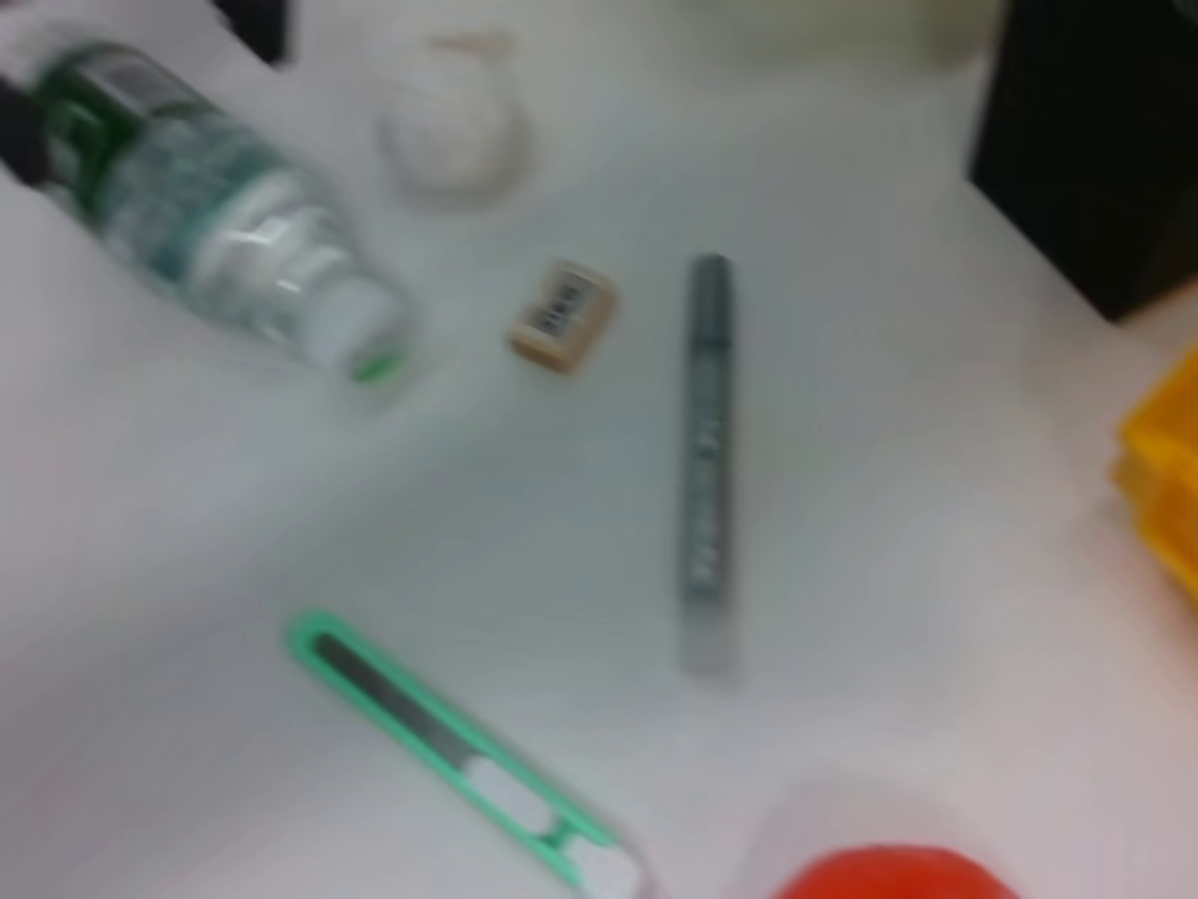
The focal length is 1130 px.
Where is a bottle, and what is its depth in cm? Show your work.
Position in the image: (193, 201)
Endpoints: (12, 59), (400, 364)
Size in pixels = sqrt((400 - 12)^2 + (364 - 59)^2) = 494 px
Real size: about 16.5 cm
Depth = focal length * real size / size in pixels = 1130 * 16.5 / 494 = 37.7 cm
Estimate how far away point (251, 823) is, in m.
0.312
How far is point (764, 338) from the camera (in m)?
0.352
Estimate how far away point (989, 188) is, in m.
0.355
